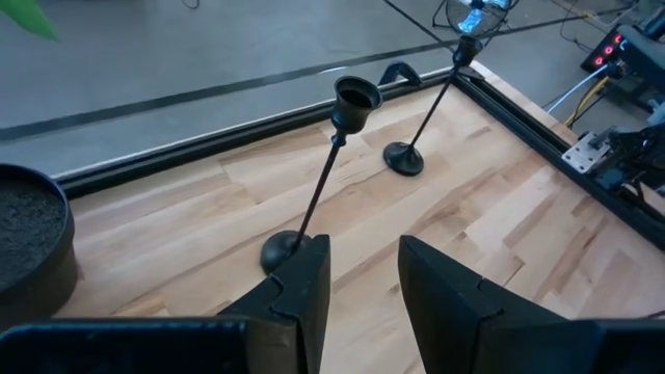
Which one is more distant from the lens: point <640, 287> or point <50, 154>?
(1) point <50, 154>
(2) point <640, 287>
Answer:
1
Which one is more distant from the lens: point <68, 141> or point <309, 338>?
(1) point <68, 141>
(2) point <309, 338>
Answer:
1
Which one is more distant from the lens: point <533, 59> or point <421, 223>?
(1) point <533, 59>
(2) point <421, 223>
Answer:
1
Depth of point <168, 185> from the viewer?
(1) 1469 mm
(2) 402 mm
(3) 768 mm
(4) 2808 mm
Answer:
2
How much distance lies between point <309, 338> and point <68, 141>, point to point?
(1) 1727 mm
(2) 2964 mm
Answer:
1
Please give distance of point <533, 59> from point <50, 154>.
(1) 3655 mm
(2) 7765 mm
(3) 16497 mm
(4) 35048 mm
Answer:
1
